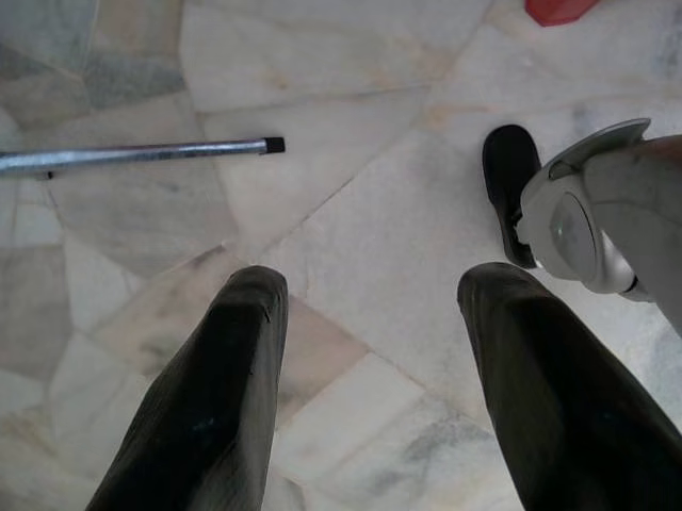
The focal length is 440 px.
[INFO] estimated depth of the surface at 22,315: 32 in
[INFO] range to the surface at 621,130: 11 in
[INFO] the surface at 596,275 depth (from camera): 11 in
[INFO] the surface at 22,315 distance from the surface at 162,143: 18 in
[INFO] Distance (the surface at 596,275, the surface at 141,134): 25 in
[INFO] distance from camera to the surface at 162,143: 26 in
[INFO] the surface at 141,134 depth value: 26 in
